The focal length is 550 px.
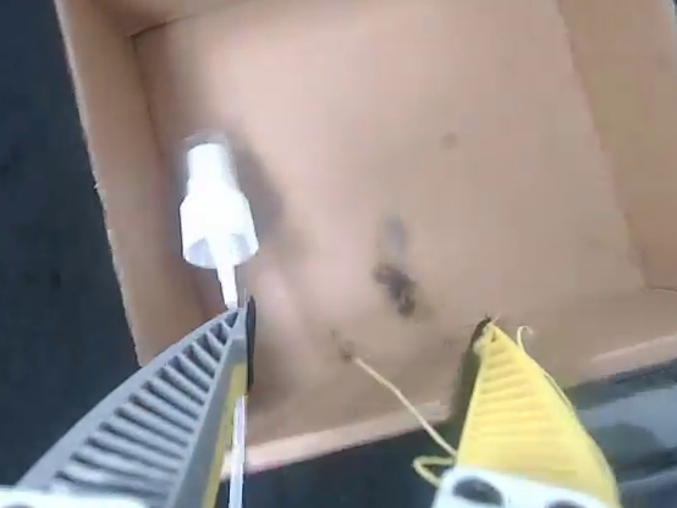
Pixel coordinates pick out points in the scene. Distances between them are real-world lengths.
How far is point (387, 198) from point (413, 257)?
2.2cm

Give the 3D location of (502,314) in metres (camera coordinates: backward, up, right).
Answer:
(-0.190, -0.020, 0.055)

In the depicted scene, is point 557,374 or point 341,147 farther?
point 341,147

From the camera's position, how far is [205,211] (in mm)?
167

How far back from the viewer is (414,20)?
195mm

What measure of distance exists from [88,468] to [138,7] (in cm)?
16.2

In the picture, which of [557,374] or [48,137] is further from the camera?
[48,137]

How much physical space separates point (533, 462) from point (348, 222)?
0.12 meters

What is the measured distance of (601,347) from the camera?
0.464 feet

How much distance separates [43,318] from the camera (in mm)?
200

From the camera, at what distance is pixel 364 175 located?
0.19 meters

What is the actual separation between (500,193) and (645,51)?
0.06m

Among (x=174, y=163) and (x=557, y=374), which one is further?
(x=174, y=163)

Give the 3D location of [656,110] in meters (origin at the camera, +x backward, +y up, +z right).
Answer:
(-0.159, 0.040, 0.088)

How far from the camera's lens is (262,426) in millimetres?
160

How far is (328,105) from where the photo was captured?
0.644 feet

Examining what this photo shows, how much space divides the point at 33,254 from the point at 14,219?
16 mm

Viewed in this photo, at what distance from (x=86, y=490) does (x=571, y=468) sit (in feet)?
0.23

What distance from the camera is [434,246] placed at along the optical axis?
19.2cm

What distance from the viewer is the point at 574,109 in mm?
191

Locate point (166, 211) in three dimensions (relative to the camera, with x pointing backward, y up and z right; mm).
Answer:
(-192, 15, -60)
